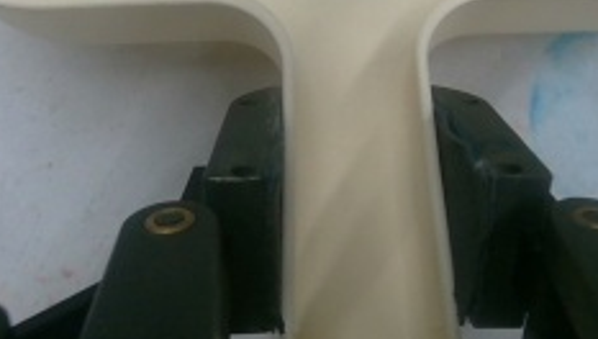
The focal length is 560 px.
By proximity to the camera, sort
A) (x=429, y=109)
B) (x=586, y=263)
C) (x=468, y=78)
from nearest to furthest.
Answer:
(x=586, y=263) < (x=429, y=109) < (x=468, y=78)

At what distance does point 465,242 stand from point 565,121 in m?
0.070

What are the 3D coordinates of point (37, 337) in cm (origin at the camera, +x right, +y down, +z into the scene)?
(-2.8, 1.8, 6.1)

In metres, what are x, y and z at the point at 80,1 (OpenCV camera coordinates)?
(-0.036, -0.028, 0.095)

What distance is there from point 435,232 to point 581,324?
33mm

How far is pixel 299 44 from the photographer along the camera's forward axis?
109mm

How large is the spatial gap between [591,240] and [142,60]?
11.1 centimetres

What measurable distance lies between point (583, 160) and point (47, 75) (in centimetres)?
13.2

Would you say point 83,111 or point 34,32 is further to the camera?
point 83,111

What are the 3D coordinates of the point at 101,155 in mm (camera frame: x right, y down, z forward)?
(-48, -3, 138)

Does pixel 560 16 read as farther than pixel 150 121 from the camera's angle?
No

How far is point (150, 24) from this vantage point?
0.102 m

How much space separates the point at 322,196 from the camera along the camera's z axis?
9.9cm

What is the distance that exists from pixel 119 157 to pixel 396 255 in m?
0.076

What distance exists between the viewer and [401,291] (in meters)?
0.092

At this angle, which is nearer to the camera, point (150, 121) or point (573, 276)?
point (573, 276)

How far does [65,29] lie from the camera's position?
105mm

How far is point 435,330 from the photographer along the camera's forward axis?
87mm

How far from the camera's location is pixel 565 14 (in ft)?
0.329

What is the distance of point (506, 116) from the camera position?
0.131 metres

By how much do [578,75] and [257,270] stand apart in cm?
10.0

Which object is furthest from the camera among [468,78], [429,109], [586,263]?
[468,78]

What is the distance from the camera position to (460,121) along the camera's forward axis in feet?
0.279
